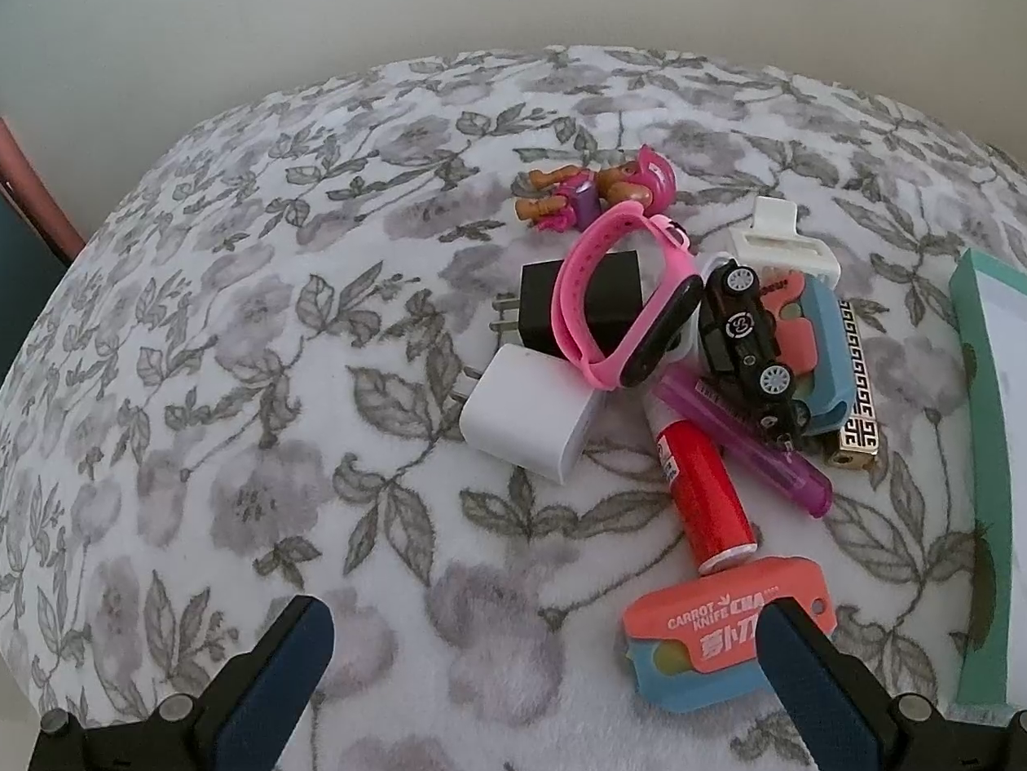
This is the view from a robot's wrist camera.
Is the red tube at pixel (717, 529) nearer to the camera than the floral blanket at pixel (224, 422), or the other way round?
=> The red tube.
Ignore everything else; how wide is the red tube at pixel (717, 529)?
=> 0.8 inches.
